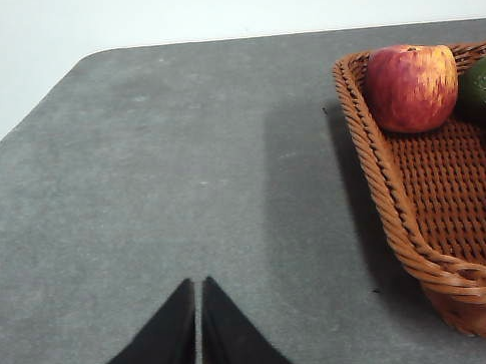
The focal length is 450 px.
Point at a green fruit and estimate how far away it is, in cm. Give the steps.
Pixel: (484, 85)
Edge pixels: (484, 56), (484, 124)
Span in pixels = 124 - 56 = 68 px
Real span ~ 5.5 cm
Depth = focal length * real span / span in pixels = 450 * 5.5 / 68 = 36.4 cm
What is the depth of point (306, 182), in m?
0.361
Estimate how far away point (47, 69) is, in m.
0.756
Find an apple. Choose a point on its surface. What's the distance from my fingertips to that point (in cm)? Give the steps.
Where the fingertips would meet: pixel (202, 291), depth ~ 12.3 cm
Apple: pixel (410, 80), depth ~ 34.4 cm
Ahead = object depth - fingertip depth = 34.4 - 12.3 = 22.1 cm
Right of the fingertips ~ 15.8 cm
Down from the fingertips ~ -10.6 cm
Straight-line distance = sqrt(ahead**2 + right**2 + down**2) = sqrt(22.1**2 + 15.8**2 + (-10.6)**2) = 29.2 cm
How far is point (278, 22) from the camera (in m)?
0.680
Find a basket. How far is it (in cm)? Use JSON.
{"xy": [437, 184], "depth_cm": 32.1}
